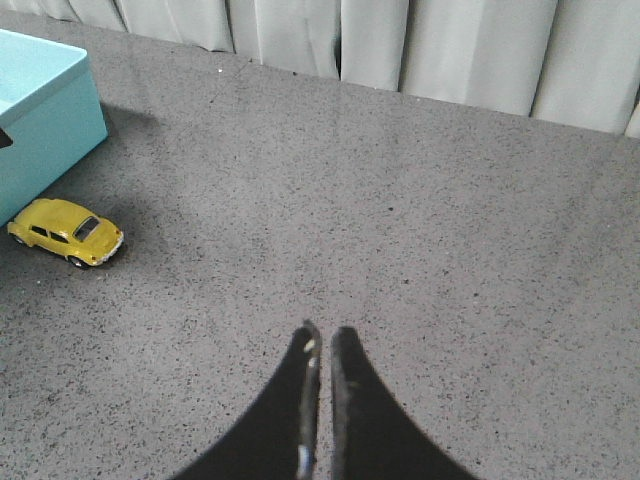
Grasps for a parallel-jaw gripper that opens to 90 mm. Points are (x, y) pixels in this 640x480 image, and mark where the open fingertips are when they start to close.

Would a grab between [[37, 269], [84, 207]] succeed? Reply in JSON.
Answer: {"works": true}

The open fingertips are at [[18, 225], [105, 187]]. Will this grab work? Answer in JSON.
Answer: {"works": false, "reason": "slips"}

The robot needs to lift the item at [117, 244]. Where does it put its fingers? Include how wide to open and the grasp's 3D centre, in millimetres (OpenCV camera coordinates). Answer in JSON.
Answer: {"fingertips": [[46, 272], [107, 213]], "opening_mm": 79, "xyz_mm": [-228, 11, 458]}

